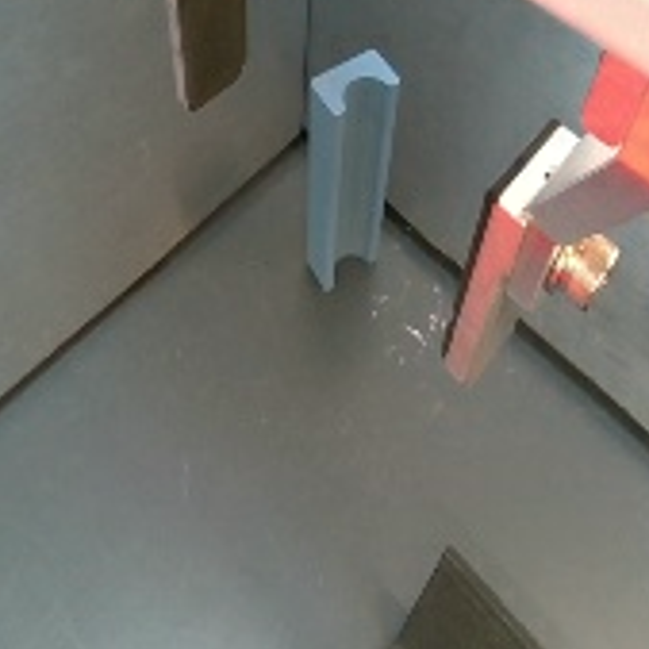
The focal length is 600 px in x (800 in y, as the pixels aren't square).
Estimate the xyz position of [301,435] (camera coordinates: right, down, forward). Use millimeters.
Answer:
(-12, 44, 316)

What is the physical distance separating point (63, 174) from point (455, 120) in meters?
0.225

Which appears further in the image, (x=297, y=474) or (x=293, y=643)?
(x=297, y=474)

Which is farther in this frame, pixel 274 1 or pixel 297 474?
pixel 274 1

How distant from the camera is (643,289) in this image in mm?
314

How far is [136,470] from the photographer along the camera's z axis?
30.3cm

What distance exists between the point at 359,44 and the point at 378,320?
14.0cm

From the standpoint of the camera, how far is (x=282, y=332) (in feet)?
1.132

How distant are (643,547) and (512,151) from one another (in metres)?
0.167

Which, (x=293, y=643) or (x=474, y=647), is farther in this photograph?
(x=293, y=643)

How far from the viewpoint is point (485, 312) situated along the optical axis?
13.0 cm

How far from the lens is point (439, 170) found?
364mm

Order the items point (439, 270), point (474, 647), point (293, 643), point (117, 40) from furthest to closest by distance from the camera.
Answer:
point (439, 270)
point (117, 40)
point (293, 643)
point (474, 647)

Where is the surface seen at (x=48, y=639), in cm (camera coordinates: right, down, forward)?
(-12.5, 10.7, 26.5)

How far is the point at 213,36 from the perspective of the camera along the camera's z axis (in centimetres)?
16.6

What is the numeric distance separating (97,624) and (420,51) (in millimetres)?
297

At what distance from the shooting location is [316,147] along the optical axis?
1.001 ft

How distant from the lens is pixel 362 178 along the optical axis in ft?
1.104

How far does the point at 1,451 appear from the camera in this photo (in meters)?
0.304

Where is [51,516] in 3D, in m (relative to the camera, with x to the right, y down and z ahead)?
(-0.135, 0.072, 0.290)

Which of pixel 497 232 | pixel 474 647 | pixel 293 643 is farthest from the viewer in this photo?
pixel 293 643

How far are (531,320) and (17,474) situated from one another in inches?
11.05

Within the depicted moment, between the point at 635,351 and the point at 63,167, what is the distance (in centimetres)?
31.1
